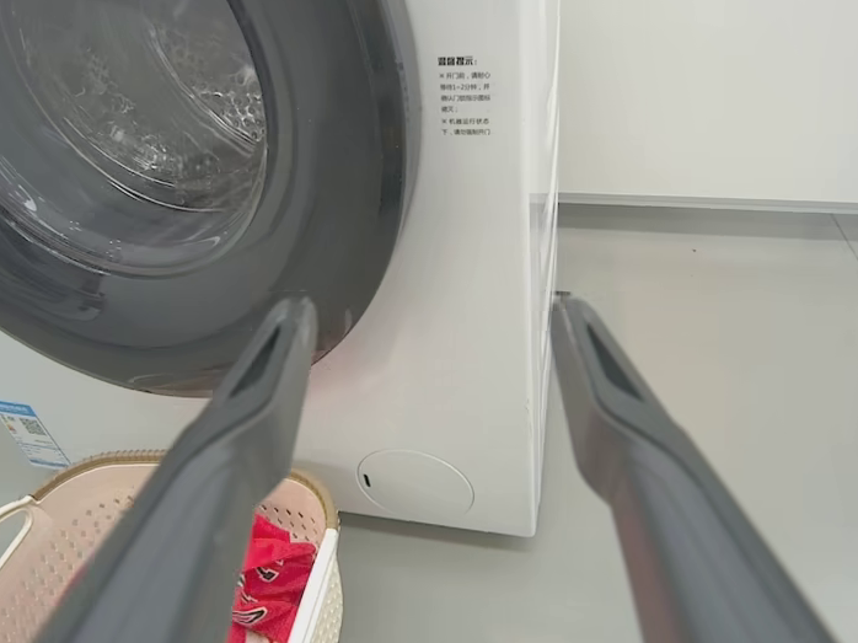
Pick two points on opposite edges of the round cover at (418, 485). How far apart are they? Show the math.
True span ≈ 10.6 cm
Opposite edges: (357, 479), (473, 492)
Span in pixels = √((473 − 357)² + (492 − 479)²) = 117 px
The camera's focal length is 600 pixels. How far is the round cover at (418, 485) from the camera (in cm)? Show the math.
Depth = focal length × true span / span in pixels = 600 × 10.6 / 117 = 54.4 cm
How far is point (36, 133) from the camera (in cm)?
46.9
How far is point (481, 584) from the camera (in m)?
0.542
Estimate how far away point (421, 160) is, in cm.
35.1
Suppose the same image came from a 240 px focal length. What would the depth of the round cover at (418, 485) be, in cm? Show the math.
Depth = focal length × true span / span in pixels = 240 × 10.6 / 117 = 21.7 cm
